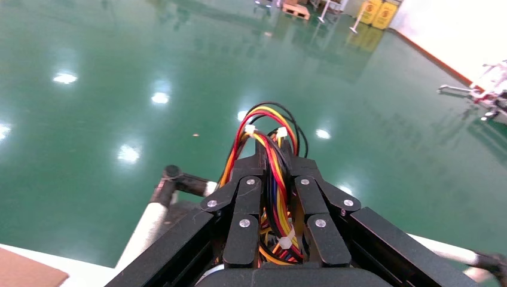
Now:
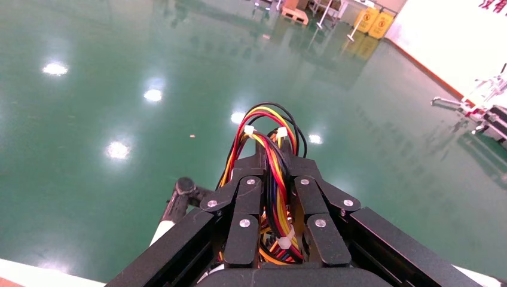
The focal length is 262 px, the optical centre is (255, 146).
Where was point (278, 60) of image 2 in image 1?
[280, 57]
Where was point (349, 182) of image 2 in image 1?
[357, 175]
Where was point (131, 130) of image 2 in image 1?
[138, 132]
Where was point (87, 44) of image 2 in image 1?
[93, 52]
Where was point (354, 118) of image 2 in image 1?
[360, 111]
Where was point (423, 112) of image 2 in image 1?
[431, 101]
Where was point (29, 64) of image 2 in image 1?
[39, 74]
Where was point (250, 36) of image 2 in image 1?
[253, 35]
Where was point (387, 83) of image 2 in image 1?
[393, 74]
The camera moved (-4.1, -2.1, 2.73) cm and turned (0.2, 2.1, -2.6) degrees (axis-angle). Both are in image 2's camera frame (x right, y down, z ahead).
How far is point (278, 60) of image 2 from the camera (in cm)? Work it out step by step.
In image 1: (280, 57)
Lens distortion: small
Without the rotation = (280, 57) rotated by (-0.2, -2.1, 2.6) degrees = (274, 59)
Disparity in x = 274 - 278 = -4 px, too small to triangulate
Depth by eye ~ 375.2 cm
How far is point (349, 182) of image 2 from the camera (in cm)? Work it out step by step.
In image 1: (357, 175)
Lens distortion: small
Without the rotation = (357, 175) rotated by (-0.2, -2.1, 2.6) degrees = (345, 180)
Disparity in x = 345 - 349 = -4 px, too small to triangulate
Depth by eye ~ 215.9 cm
